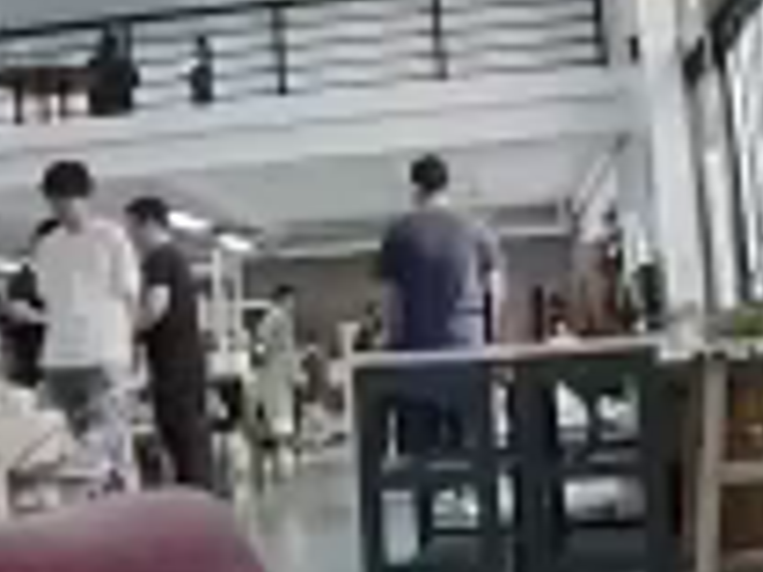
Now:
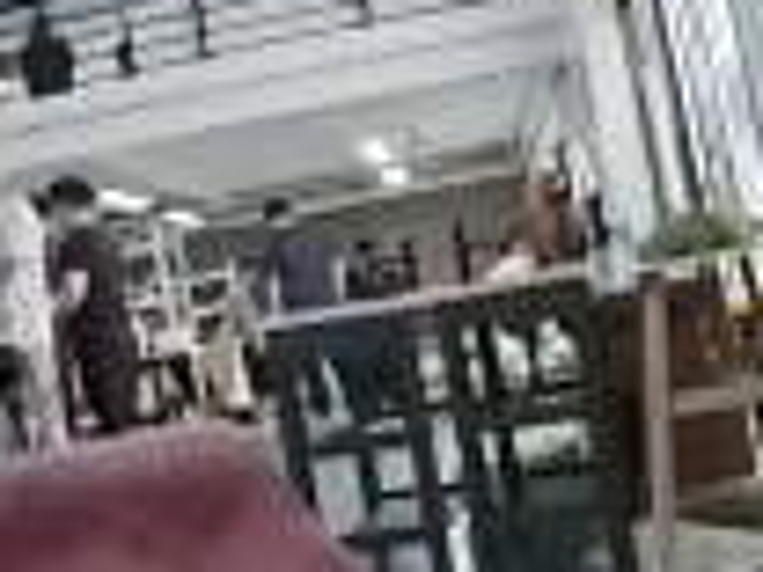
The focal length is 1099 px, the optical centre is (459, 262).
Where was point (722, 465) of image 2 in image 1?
[757, 535]
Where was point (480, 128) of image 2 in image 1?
[537, 187]
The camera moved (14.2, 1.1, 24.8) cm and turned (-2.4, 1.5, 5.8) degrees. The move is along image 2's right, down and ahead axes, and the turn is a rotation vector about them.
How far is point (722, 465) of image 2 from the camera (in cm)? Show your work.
Same point in image 1: (757, 535)
Lens distortion: too large to triangulate
Estimated depth ~ 365.3 cm
